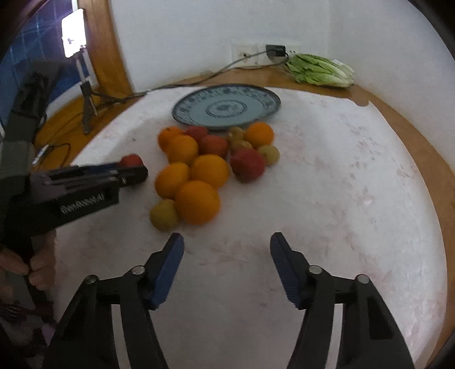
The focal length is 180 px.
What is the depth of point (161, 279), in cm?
7.2
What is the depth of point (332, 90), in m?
0.35
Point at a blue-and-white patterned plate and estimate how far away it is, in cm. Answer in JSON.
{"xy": [217, 108], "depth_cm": 27.0}
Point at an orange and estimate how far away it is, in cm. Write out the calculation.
Location: (198, 203)
Endpoints: (179, 189), (215, 216)
Size in pixels = √((215 − 179)² + (216 − 189)²) = 45 px
Real size ≈ 3.4 cm
Depth = focal length × real size ÷ size in pixels = 180 × 3.4 ÷ 45 = 13.6 cm
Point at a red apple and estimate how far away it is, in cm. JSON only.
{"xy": [247, 162], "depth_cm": 15.3}
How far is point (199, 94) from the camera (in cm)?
30.0
